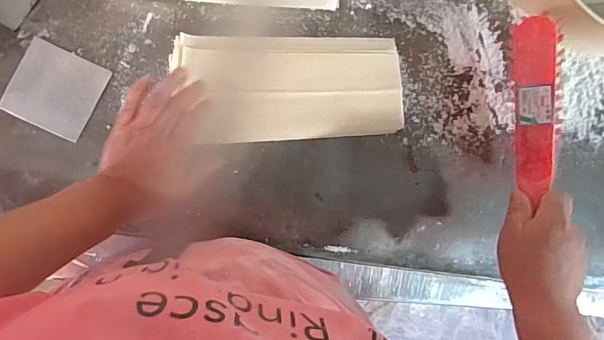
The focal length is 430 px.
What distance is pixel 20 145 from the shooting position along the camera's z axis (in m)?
0.42

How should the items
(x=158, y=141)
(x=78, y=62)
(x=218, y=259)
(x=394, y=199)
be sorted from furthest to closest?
(x=394, y=199) > (x=78, y=62) > (x=158, y=141) > (x=218, y=259)

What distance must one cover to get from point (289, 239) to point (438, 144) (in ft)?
0.70

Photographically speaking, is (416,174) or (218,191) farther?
(416,174)

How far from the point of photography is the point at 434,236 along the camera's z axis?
0.54 meters

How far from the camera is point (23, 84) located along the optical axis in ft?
1.40

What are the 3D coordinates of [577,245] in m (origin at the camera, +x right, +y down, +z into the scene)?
(0.254, 0.070, 0.434)

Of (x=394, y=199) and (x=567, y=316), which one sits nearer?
(x=567, y=316)

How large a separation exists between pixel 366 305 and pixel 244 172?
109.9cm

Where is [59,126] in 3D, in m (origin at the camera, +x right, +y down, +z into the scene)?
(-0.260, -0.046, 0.436)

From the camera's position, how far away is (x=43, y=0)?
1.426 ft

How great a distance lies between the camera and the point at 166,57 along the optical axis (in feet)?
1.52

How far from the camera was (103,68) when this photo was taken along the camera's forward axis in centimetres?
44.6

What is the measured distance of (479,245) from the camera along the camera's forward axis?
56.1 centimetres

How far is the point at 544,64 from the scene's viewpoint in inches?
18.01

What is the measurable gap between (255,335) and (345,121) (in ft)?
1.12

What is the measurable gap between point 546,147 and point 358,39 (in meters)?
0.23

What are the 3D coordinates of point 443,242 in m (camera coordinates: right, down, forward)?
(0.169, 0.087, 0.547)

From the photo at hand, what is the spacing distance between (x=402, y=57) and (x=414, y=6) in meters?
0.06

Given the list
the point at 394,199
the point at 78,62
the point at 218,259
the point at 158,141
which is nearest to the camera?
the point at 218,259

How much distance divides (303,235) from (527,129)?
0.855 feet

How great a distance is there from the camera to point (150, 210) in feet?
1.35

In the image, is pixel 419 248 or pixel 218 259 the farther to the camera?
pixel 419 248
